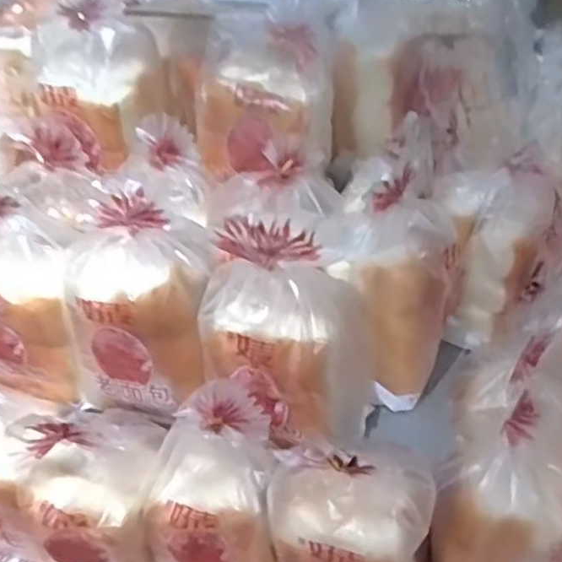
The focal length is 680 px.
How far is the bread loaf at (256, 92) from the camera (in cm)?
70.6
